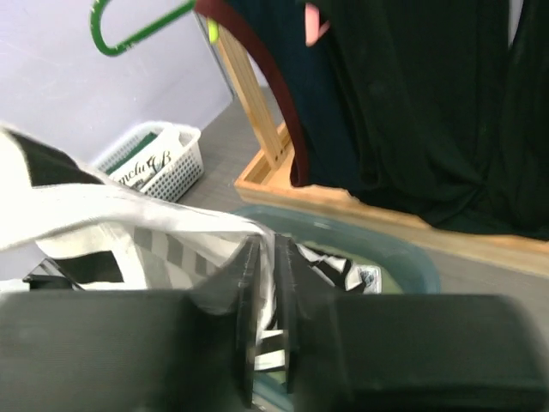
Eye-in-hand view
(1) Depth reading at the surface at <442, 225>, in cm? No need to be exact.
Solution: The depth is 46 cm.
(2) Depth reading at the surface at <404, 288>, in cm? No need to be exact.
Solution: The depth is 44 cm.
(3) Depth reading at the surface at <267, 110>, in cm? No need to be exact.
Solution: The depth is 67 cm.
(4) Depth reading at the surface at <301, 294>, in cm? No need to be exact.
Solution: The depth is 8 cm.
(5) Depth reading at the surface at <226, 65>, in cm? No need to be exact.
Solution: The depth is 57 cm.
